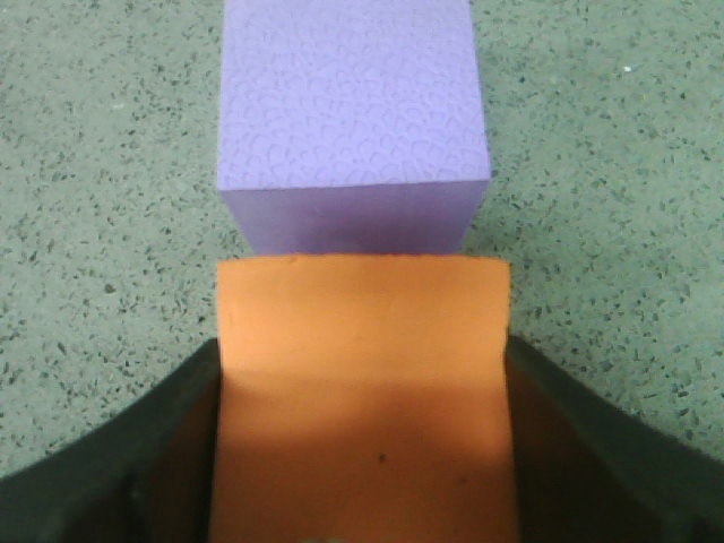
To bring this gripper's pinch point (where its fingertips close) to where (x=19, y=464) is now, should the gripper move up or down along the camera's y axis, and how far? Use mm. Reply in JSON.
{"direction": "down", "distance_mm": 28}

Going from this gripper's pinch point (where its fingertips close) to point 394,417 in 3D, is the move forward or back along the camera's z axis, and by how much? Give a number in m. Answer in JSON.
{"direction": "back", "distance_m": 0.019}

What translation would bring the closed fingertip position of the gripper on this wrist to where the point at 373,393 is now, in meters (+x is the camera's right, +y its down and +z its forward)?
(0.002, -0.008, -0.019)

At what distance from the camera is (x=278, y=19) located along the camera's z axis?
0.136 m

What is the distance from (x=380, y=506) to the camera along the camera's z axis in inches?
3.71

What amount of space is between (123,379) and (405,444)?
0.346 feet

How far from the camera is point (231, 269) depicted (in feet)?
0.330

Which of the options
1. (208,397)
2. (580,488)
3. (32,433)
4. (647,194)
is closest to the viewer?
(580,488)

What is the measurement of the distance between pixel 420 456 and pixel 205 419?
0.037 metres

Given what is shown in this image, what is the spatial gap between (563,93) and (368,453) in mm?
152

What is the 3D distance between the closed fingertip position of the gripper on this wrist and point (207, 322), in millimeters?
74

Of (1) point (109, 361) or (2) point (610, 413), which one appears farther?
(1) point (109, 361)

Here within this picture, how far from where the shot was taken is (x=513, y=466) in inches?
3.95

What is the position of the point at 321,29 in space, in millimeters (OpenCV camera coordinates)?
(-10, -52, 135)

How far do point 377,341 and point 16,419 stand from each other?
126 millimetres

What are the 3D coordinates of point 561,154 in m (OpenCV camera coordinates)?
(0.067, -0.032, 0.189)

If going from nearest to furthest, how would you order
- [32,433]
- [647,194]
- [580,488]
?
1. [580,488]
2. [32,433]
3. [647,194]

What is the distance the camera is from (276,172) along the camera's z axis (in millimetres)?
122

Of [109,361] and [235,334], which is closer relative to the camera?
[235,334]

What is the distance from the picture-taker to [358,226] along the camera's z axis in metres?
0.142

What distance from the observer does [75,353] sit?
0.170m

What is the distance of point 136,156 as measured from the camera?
0.192 m

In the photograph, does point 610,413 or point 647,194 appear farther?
point 647,194

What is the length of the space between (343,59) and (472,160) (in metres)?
0.039

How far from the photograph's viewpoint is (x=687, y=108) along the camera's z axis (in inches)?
7.66

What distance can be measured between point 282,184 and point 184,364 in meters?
0.043

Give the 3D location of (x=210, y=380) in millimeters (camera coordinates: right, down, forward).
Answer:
(-26, 22, 94)
